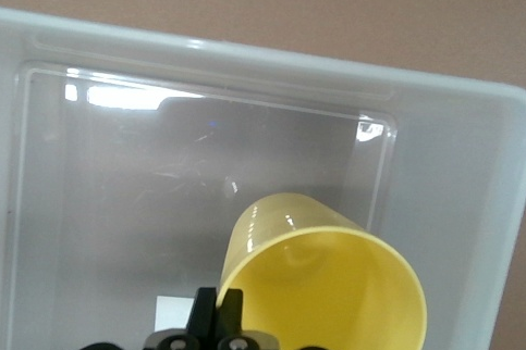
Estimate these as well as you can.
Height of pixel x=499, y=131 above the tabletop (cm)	9.0
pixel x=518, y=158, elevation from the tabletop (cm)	10.0
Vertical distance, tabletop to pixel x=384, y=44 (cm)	0.0
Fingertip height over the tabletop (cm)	9.4
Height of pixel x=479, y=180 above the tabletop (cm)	8.1
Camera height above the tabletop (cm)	25.0
